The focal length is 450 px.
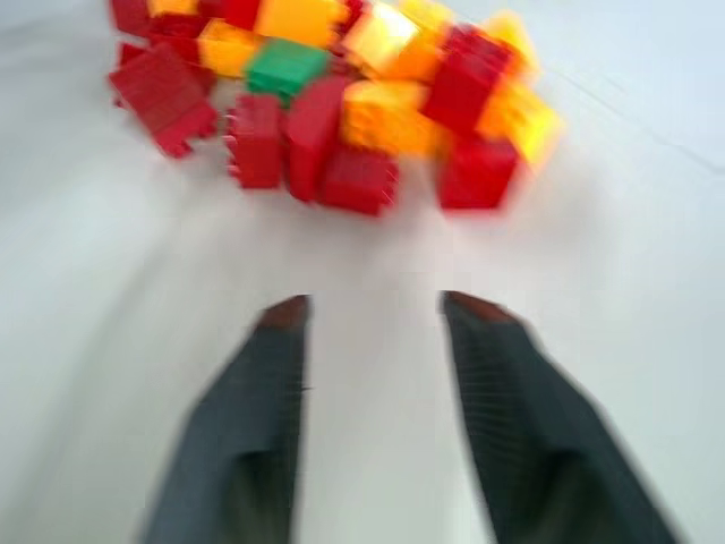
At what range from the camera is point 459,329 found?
8.8 centimetres

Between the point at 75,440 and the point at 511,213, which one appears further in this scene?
the point at 511,213

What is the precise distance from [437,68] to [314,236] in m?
0.088

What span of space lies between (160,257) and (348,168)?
0.292ft

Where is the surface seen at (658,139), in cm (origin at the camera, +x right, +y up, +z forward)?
(17.3, 7.6, 25.4)

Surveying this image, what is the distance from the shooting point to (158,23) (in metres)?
0.237

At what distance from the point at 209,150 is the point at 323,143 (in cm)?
7.1

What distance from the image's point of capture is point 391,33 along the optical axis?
0.216 metres

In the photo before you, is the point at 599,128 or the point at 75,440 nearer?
the point at 75,440

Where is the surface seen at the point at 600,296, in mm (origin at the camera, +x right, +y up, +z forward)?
(100, -10, 181)

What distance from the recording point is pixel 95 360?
0.504ft

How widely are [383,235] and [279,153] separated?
58 millimetres

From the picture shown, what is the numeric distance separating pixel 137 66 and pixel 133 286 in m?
0.099

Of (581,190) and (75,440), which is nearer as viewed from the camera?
(75,440)

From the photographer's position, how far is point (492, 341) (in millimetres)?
74

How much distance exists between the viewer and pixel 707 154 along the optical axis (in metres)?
0.249

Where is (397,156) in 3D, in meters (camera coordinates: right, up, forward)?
(0.020, 0.057, 0.224)

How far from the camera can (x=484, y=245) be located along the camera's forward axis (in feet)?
0.642

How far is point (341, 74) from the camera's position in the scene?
0.226 meters

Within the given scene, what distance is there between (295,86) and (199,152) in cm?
5.9

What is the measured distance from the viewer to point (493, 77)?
7.14 inches
